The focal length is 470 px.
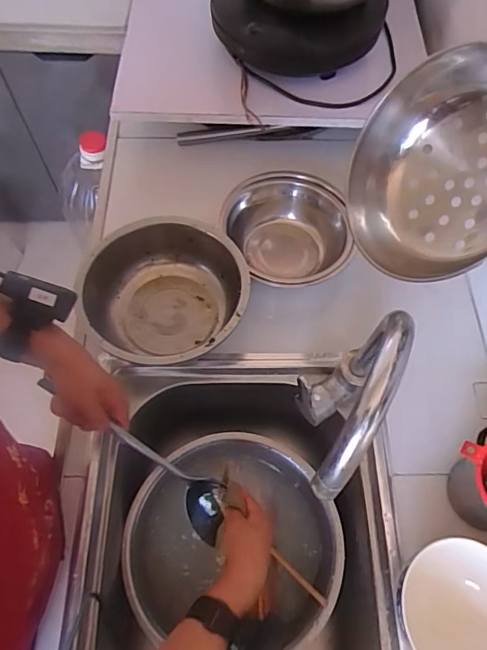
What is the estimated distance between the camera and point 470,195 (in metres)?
0.485

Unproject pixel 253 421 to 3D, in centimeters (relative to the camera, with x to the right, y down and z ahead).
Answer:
(1.8, 16.6, 80.0)

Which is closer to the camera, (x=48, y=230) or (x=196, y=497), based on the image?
(x=196, y=497)

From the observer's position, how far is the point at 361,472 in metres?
0.610

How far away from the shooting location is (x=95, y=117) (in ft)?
4.342

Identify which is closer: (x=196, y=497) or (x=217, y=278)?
(x=196, y=497)

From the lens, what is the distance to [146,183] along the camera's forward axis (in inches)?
37.59

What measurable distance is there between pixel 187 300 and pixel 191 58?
0.551 meters

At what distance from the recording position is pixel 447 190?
505 mm

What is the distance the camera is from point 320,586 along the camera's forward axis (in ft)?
2.039

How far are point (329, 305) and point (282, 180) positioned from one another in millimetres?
212

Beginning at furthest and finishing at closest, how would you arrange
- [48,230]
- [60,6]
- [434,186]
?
[48,230] > [60,6] > [434,186]

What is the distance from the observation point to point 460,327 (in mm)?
679

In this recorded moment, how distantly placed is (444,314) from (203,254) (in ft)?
1.208

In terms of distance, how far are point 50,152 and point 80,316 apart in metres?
1.000

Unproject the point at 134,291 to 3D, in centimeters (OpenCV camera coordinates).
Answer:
(-16.5, -5.1, 70.7)

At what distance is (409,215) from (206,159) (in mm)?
478

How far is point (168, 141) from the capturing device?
0.860 meters

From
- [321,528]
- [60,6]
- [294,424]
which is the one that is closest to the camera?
[321,528]

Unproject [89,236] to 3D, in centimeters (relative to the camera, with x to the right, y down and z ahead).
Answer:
(-54.1, -31.1, 163.6)

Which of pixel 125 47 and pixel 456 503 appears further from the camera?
pixel 125 47

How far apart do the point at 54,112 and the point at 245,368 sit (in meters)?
1.034

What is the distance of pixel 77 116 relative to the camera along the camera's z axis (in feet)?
4.232
